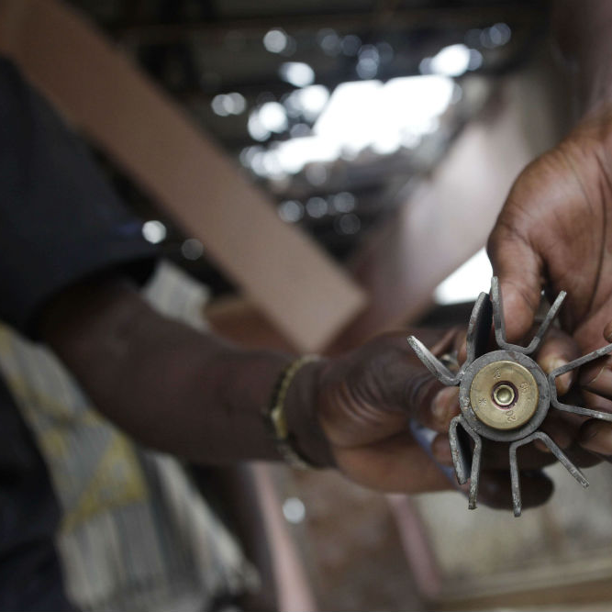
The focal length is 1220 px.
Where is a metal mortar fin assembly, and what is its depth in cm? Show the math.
Location: (505, 392)
Edges: (494, 276), (519, 515)
Size in the image = √((519 − 494)² + (515 − 276)²) = 240 px
Physical size ≈ 7.8 cm
Depth = focal length × physical size ÷ size in the image = 1220 × 7.8 ÷ 240 = 39.6 cm
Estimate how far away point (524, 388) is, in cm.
39.5
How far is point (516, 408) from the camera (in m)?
0.394
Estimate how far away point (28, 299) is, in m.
0.552
